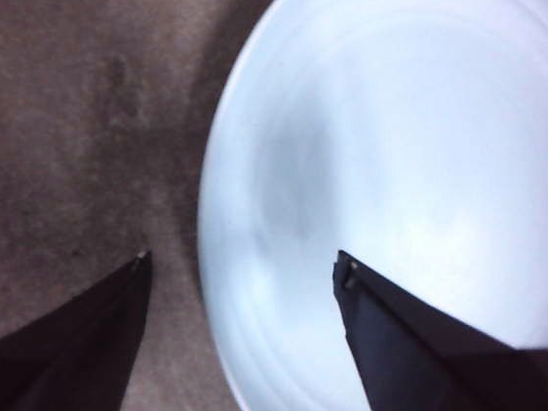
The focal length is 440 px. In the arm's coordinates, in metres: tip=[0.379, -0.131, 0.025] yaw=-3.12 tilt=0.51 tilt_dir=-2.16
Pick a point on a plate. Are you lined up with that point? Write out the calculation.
Plate: at (379, 132)
Going straight down, the gripper lands at: (236, 263)
Gap right in the picture ≈ 0.057 m
Gap up in the picture ≈ 0.045 m
Picture right, in the arm's axes = (cos(yaw), sin(yaw)) = (cos(-3.12), sin(-3.12)) = (-1.000, -0.022)
Picture up, in the arm's axes = (-sin(yaw), cos(yaw)) = (0.022, -1.000)
Move = gap right * picture right + gap up * picture up = 0.057 * (-1.000, -0.022) + 0.045 * (0.022, -1.000) = (-0.056, -0.046) m
Goal = tip + move = (0.379, -0.131) + (-0.056, -0.046) = (0.323, -0.177) m
Distance to move = sqrt((-0.056)^2 + (-0.046)^2) = 0.072 m
Lined up (within 0.02 m)? 0.072 >= 0.02, so no
